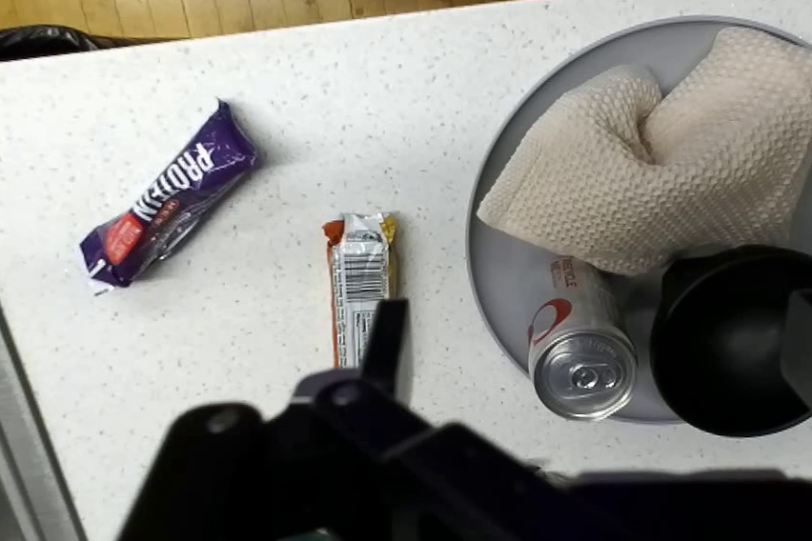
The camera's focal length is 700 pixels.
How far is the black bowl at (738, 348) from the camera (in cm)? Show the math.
Actual size ≈ 11.9 cm
Edge pixels: (698, 428), (785, 248)
Size in pixels = sqrt((785 - 698)^2 + (428 - 248)^2) = 200 px
Depth = focal length * actual size / size in pixels = 700 * 11.9 / 200 = 41.6 cm
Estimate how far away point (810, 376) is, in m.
0.149
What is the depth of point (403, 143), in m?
0.431
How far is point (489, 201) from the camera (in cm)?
40.9
